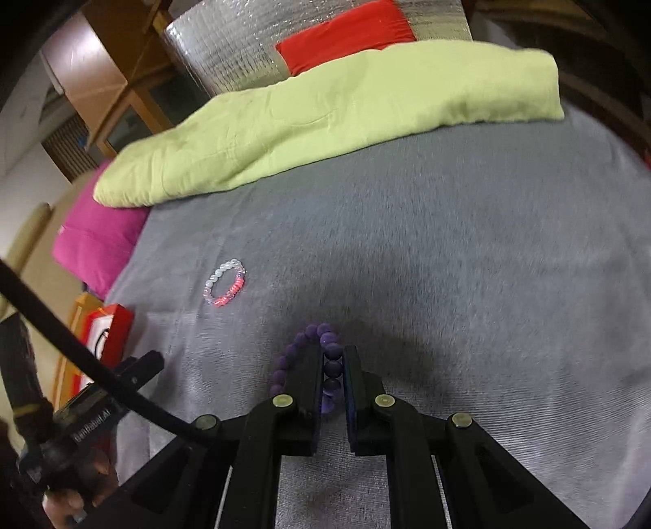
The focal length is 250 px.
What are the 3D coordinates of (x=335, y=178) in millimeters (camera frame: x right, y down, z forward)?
(6, -115, 248)

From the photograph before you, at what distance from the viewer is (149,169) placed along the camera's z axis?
0.33 meters

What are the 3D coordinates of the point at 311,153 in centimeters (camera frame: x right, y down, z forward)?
(-2.4, -17.0, 28.7)

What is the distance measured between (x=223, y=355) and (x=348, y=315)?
4.12 inches

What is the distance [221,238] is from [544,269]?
31.3 centimetres

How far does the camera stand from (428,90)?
0.21m

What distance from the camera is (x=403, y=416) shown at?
0.07 meters

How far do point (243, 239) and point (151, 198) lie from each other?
11.46 inches

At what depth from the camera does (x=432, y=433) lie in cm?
6.2

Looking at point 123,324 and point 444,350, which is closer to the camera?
point 444,350

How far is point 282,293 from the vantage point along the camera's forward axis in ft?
0.61

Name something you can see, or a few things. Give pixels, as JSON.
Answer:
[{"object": "purple bead bracelet", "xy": [332, 350]}]

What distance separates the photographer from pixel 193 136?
0.32 metres

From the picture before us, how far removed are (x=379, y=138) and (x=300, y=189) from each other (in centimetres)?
11.4

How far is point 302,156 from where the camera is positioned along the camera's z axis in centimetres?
29.3

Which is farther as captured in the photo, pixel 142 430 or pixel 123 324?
pixel 123 324

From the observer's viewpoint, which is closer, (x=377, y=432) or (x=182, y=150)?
(x=377, y=432)

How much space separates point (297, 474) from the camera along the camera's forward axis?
110mm
